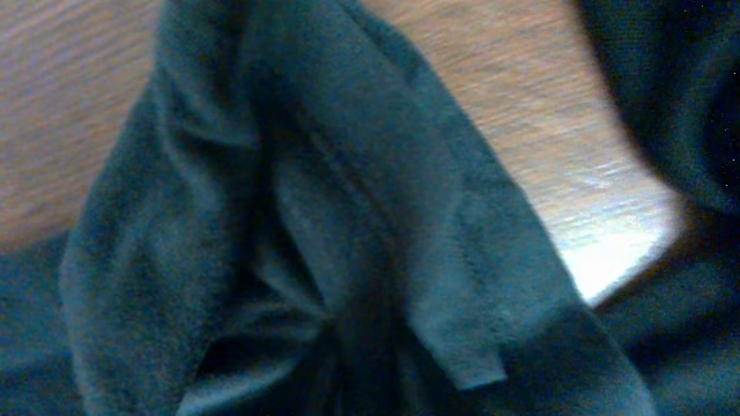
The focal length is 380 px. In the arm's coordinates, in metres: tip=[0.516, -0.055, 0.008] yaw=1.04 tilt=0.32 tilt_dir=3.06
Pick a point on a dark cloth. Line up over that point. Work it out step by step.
Dark cloth: pixel (312, 270)
Where the gripper would land: (366, 342)
Offset right in the picture: about -0.015 m
Offset up in the picture: about 0.016 m
Picture right, in the arm's axes = (cos(yaw), sin(yaw)) = (cos(1.04), sin(1.04)) = (0.506, 0.862)
Picture up, in the arm's axes = (-sin(yaw), cos(yaw)) = (-0.862, 0.506)
Move = offset right * picture right + offset up * picture up = -0.015 * (0.506, 0.862) + 0.016 * (-0.862, 0.506) = (-0.021, -0.005) m
Goal = tip + move = (0.516, -0.055) + (-0.021, -0.005) = (0.495, -0.060) m
Length of the move = sqrt((-0.021)^2 + (-0.005)^2) = 0.022 m
Lined up before moving (within 0.02 m)? 0.022 >= 0.02, so no
